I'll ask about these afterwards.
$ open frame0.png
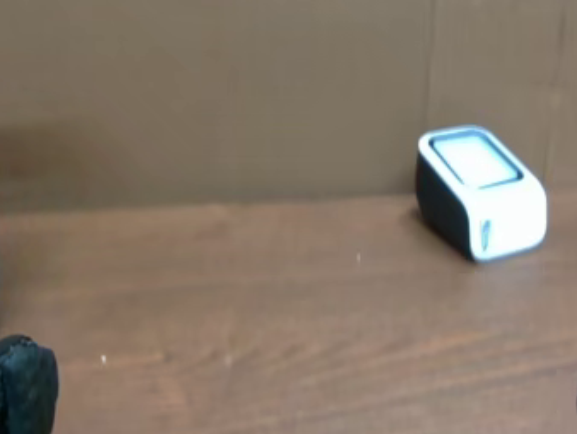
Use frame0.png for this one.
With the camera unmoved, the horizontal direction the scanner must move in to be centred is left.
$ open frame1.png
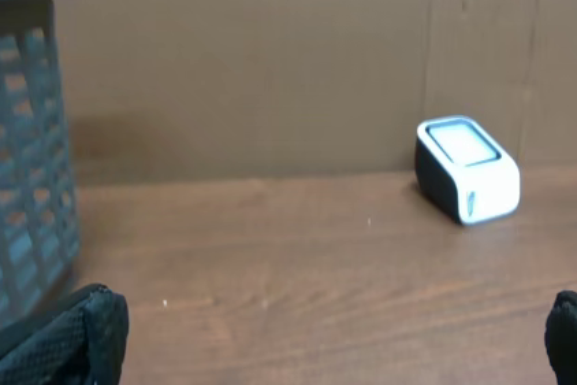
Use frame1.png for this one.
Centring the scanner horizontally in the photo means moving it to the left.
